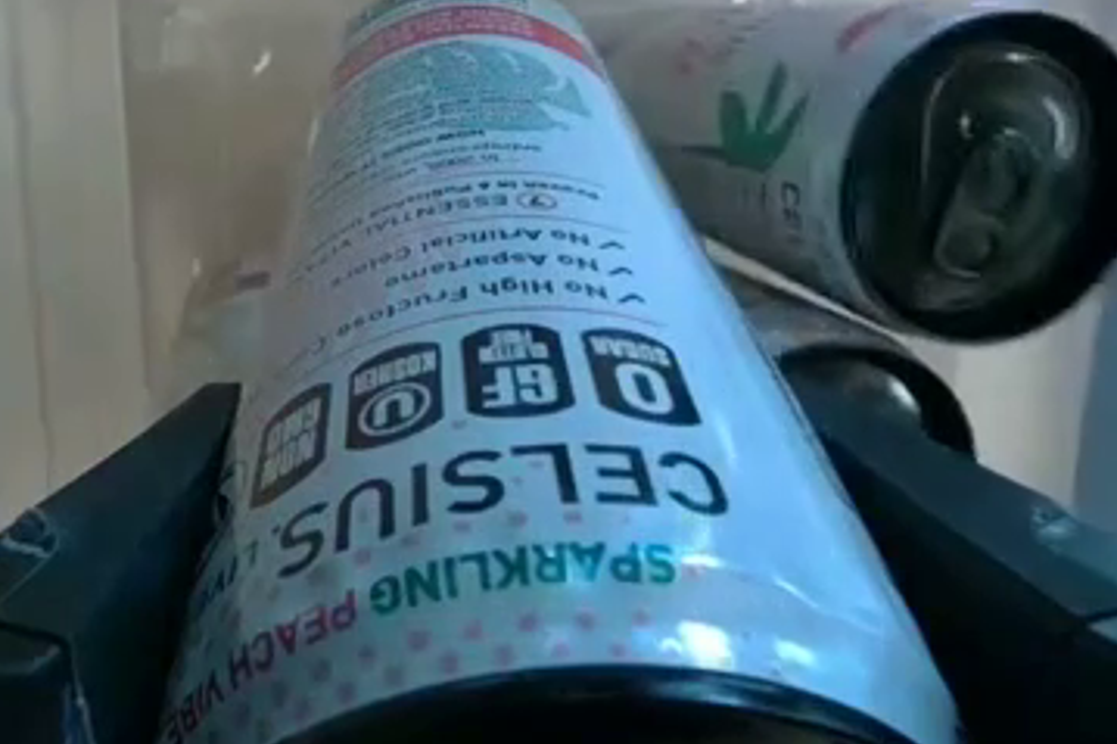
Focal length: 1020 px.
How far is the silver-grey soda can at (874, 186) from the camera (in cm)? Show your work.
Physical size ≈ 5.2 cm
Edge pixels: (874, 10), (874, 319)
Apparent size = 319 - 10 = 309 px
Distance = focal length * physical size / apparent size = 1020 * 5.2 / 309 = 17.2 cm
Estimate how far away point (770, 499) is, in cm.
7.1
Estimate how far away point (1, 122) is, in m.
0.285
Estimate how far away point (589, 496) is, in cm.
6.6
